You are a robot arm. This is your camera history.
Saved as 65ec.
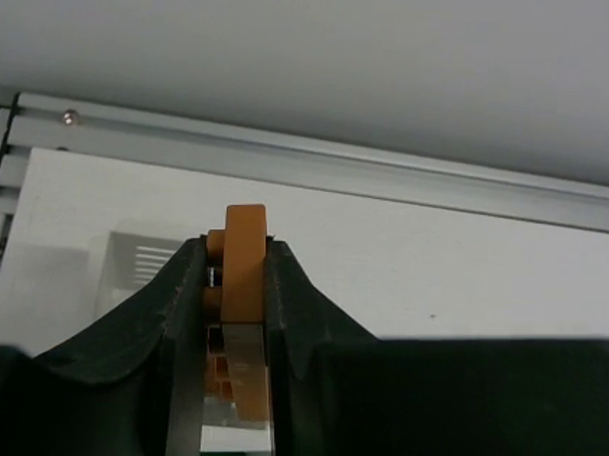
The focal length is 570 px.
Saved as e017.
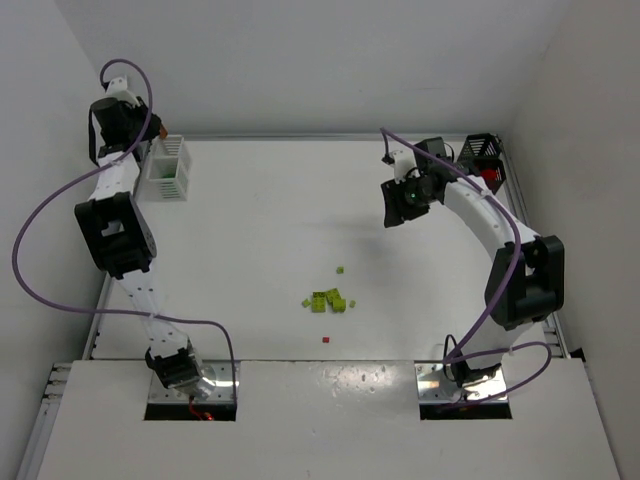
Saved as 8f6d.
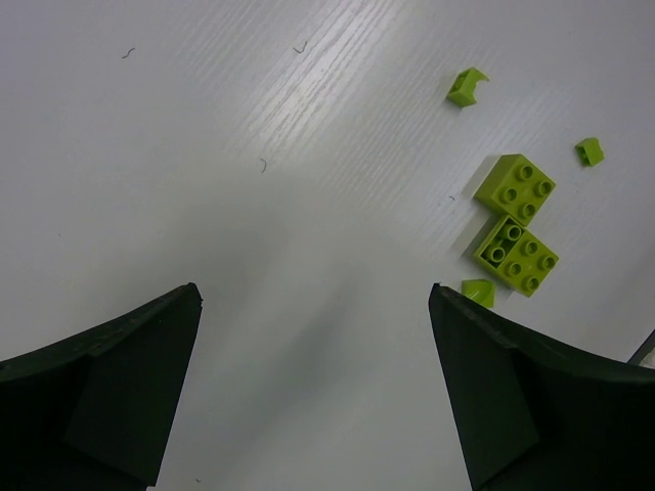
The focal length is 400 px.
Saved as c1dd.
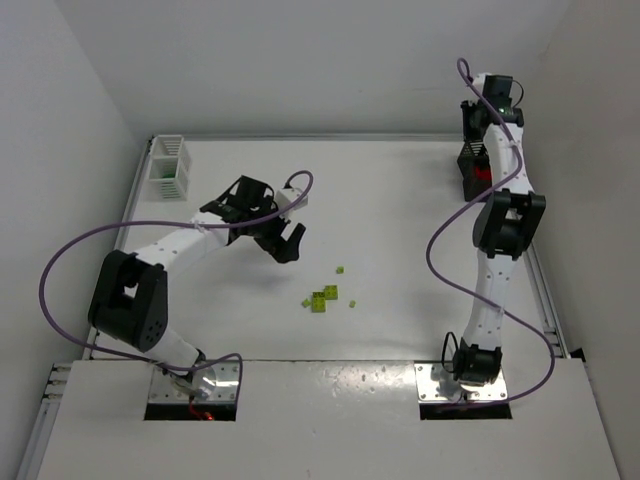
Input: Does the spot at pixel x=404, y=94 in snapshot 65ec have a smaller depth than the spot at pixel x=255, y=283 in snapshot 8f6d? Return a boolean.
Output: False
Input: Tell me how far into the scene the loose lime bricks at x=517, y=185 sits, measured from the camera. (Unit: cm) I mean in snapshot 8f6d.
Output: 23.6cm.
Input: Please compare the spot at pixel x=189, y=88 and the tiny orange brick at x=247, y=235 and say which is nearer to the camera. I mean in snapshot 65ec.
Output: The tiny orange brick at x=247, y=235.
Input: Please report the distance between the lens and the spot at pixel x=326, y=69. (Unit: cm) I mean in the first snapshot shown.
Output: 34.1cm.
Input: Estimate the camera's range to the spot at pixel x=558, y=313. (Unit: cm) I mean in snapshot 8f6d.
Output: 27.7cm.
